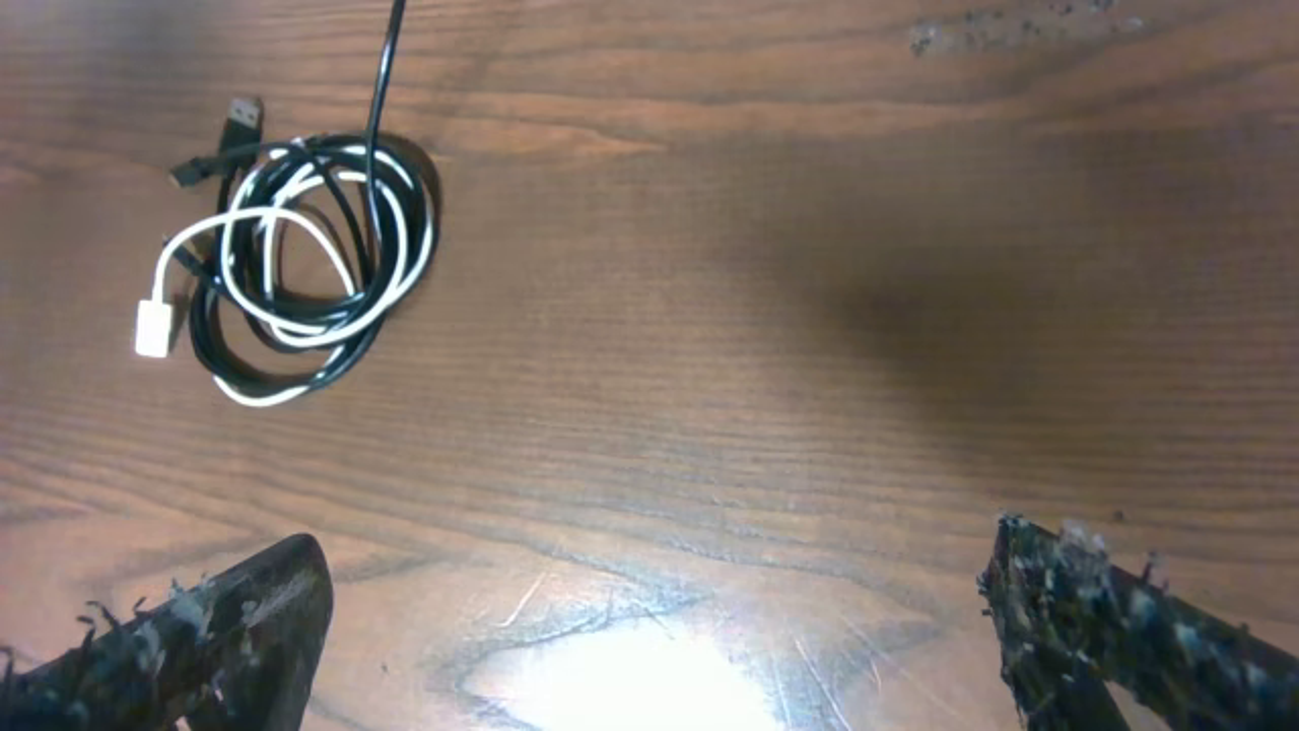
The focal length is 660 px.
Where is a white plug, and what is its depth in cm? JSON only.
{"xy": [155, 311], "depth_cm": 32.4}
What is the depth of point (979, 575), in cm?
22.1
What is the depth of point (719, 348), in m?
0.258
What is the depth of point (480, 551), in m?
0.267
